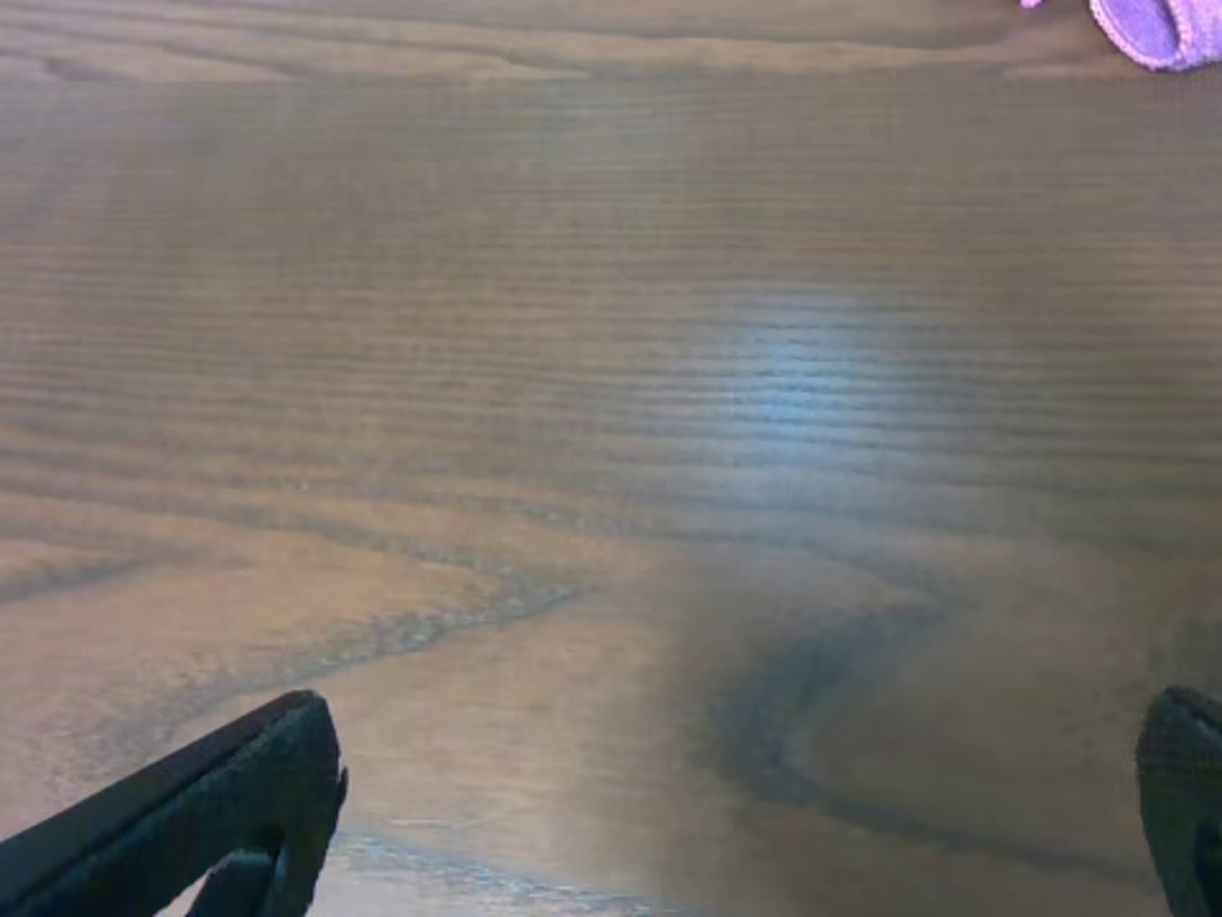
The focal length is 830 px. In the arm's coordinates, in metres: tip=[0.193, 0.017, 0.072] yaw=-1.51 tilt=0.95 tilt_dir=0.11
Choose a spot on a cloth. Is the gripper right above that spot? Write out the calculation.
Cloth: at (1172, 36)
Going straight down, the gripper lands at: (756, 829)
Offset right in the image ≈ 0.132 m
Offset up in the image ≈ 0.221 m
Image right, in the arm's axes = (cos(yaw), sin(yaw)) = (cos(-1.51), sin(-1.51)) = (0.061, -0.998)
Image up, in the arm's axes = (-sin(yaw), cos(yaw)) = (0.998, 0.061)
Move = offset right × image right + offset up × image up = 0.132 × (0.061, -0.998) + 0.221 × (0.998, 0.061) = (0.229, -0.118) m
New position = tip + move = (0.193, 0.017) + (0.229, -0.118) = (0.422, -0.101) m
Distance to move = √(0.229² + (-0.118)²) = 0.258 m
Lined up (within 0.02 m)? 0.258 ≥ 0.02, so no
